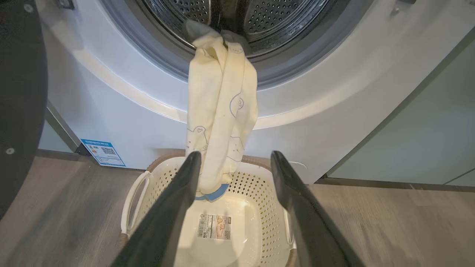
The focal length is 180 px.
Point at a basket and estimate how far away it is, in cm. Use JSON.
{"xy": [258, 246], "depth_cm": 42.0}
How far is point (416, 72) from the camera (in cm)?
24.2
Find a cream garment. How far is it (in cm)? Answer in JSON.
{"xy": [223, 75], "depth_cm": 26.7}
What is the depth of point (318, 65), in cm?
26.2
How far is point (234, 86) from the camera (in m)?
0.272
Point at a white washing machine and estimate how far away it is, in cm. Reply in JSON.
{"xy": [345, 54], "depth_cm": 24.7}
